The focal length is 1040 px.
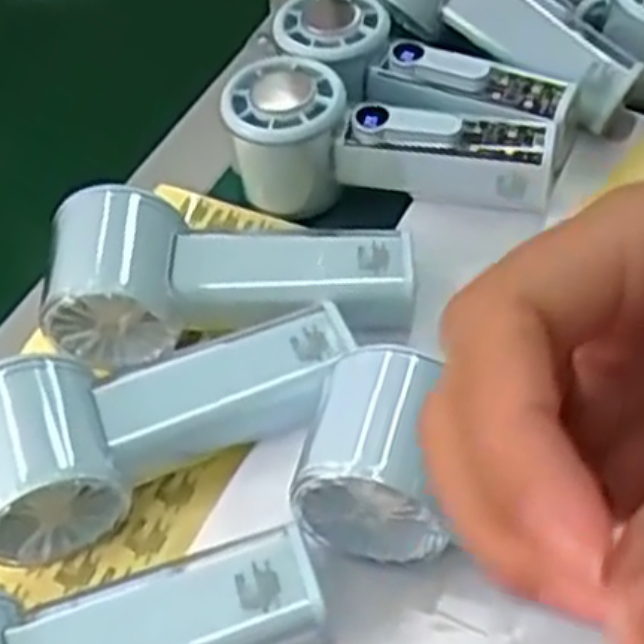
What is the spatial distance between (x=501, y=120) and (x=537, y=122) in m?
0.02

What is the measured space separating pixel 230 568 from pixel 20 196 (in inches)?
31.91

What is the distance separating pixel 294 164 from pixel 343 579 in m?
0.20

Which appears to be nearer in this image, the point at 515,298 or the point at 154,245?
the point at 515,298

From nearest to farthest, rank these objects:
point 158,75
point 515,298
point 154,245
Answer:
point 515,298
point 154,245
point 158,75

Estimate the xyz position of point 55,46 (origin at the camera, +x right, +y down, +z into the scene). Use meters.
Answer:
(-0.250, -0.260, 0.979)

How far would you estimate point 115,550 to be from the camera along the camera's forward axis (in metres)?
0.40

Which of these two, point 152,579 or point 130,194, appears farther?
point 130,194

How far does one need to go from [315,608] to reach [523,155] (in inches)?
8.82

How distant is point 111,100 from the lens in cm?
102.5

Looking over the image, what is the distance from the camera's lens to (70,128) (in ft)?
3.40

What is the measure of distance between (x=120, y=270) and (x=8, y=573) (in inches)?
4.78

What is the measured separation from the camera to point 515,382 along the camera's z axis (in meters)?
0.15

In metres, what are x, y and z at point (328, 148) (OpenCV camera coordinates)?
(0.003, -0.080, 0.476)

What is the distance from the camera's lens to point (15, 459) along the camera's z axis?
36.9 centimetres

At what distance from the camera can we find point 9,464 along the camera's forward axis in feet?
1.21

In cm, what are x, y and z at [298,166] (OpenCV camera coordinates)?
(-1.1, -7.3, 48.6)

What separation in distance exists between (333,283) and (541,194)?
0.370 feet

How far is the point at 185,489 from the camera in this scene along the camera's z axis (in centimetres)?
41.6

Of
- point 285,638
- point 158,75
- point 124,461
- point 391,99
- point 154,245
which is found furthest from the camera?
point 158,75

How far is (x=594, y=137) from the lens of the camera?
509 mm

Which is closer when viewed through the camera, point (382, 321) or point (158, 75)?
point (382, 321)

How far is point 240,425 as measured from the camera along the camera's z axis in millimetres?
398
